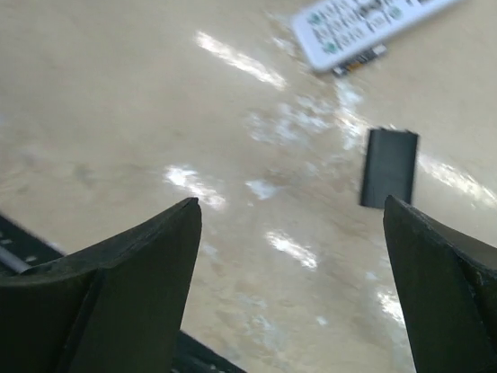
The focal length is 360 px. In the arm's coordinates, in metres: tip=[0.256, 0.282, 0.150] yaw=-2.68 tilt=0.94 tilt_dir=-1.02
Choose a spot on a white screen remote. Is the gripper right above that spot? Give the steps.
White screen remote: pixel (381, 4)
Spot straight below the gripper: (313, 195)
Offset right in the picture ≈ 0.052 m
Offset up in the picture ≈ 0.141 m
Picture right, in the arm's axes = (cos(yaw), sin(yaw)) = (cos(-2.68), sin(-2.68)) = (-0.895, -0.445)
Picture up, in the arm's axes = (-sin(yaw), cos(yaw)) = (0.445, -0.895)
Move = offset right × picture right + offset up × picture up = 0.052 × (-0.895, -0.445) + 0.141 × (0.445, -0.895) = (0.016, -0.149) m
Target = tip + move = (0.256, 0.282) + (0.016, -0.149) = (0.272, 0.133) m
Distance to move = √(0.016² + (-0.149)²) = 0.150 m
Lined up (within 0.02 m)? 0.150 ≥ 0.02, so no
